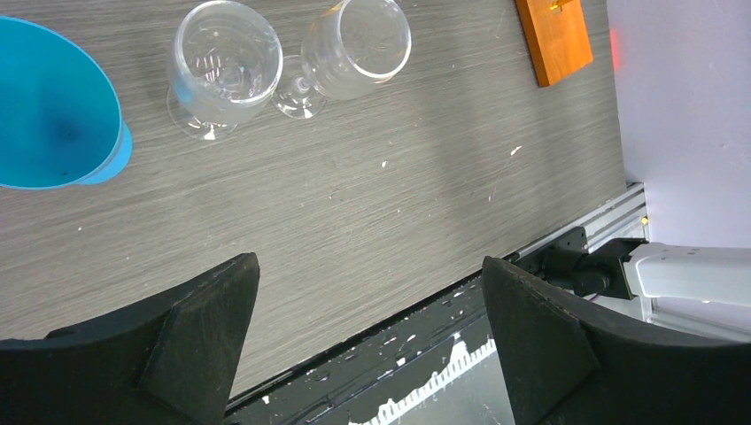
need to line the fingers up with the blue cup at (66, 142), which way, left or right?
left
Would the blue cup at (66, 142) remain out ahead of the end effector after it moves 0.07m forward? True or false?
true
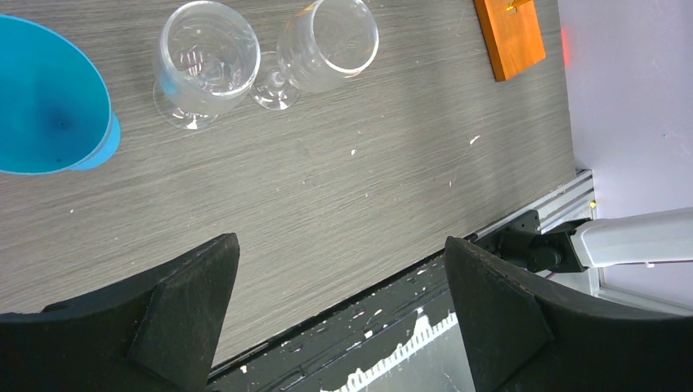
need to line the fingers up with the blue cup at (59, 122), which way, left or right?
left
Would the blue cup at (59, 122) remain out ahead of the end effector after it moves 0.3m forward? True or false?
false
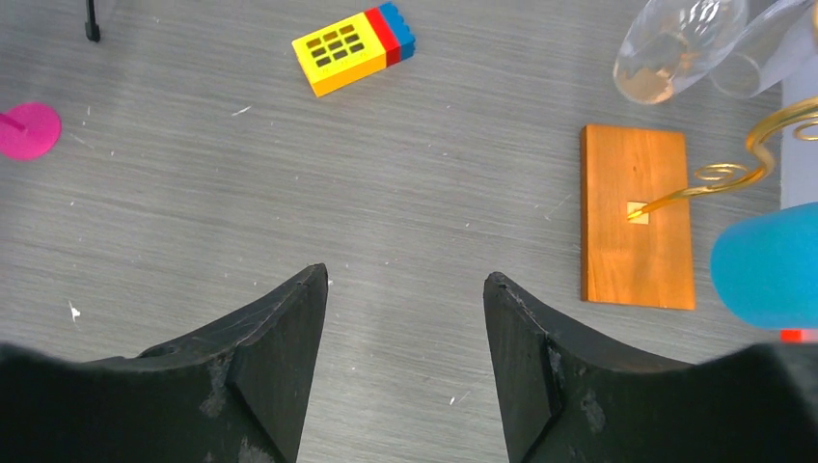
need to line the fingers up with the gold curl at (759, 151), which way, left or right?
right
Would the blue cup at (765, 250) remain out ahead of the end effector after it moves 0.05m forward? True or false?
true
